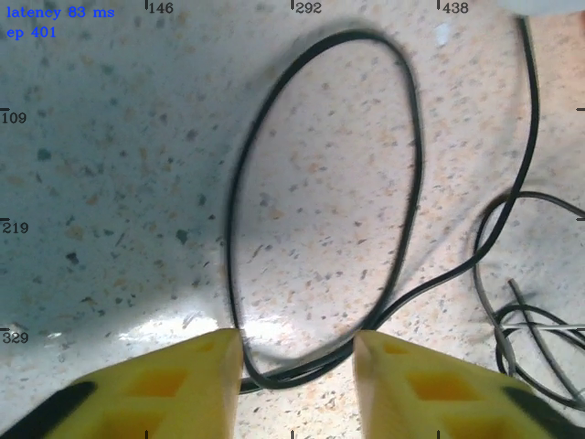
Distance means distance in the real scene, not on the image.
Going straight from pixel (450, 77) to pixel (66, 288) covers 0.147 m.
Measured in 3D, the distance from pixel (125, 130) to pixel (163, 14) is 0.030 m.
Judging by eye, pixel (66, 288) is 0.091 m from the camera.
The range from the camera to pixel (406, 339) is 0.163 m.
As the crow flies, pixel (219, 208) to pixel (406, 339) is 0.111 m.
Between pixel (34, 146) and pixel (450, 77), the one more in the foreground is pixel (34, 146).
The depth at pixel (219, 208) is 0.106 m.
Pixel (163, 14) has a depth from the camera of 0.086 m.
